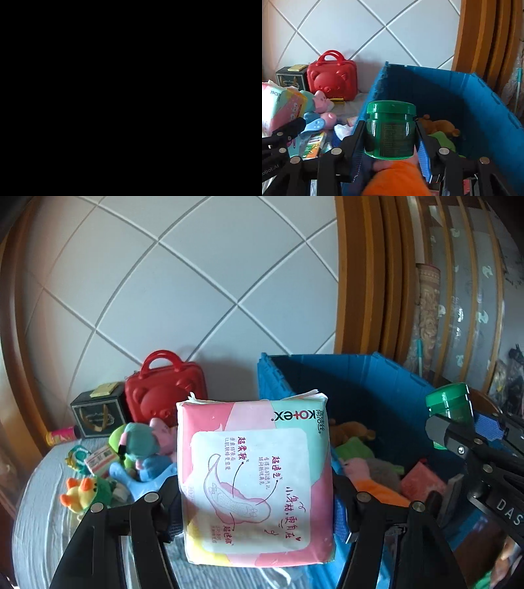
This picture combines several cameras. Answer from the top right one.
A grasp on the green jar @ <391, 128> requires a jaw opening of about 39 mm.
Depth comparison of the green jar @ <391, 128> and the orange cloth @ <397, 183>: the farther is the orange cloth.
